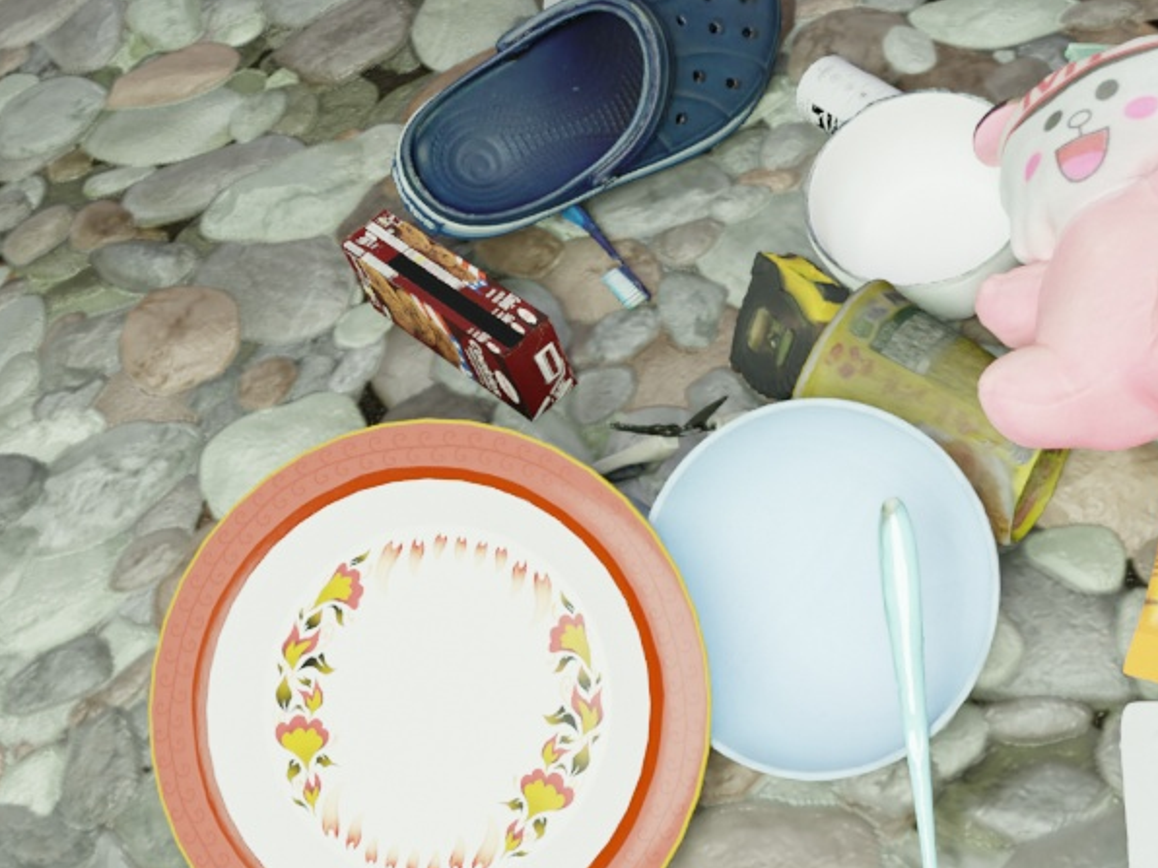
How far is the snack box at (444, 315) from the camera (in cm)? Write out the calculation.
Edges: (349, 233), (567, 390)
Real size ≈ 14.0 cm
Apparent size = √((567 - 349)² + (390 - 233)²) = 269 px
Focal length ≈ 1780 px
Distance from the camera = focal length · real size / apparent size = 1780 · 14.0 / 269 = 92.6 cm
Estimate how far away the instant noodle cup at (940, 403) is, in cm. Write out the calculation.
Edges: (825, 328), (1055, 489)
Real size ≈ 12.5 cm
Apparent size = √((1055 - 825)² + (489 - 328)²) = 281 px
Distance from the camera = focal length · real size / apparent size = 1780 · 12.5 / 281 = 79.2 cm
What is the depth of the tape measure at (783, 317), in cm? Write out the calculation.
Edges: (812, 259), (742, 380)
Real size ≈ 6.7 cm
Apparent size = √((812 - 742)² + (380 - 259)²) = 140 px
Distance from the camera = focal length · real size / apparent size = 1780 · 6.7 / 140 = 85.2 cm
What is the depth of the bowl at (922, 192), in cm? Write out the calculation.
Edges: (944, 91), (944, 318)
Real size ≈ 11.3 cm
Apparent size = 318 - 91 = 227 px
Distance from the camera = focal length · real size / apparent size = 1780 · 11.3 / 227 = 88.6 cm
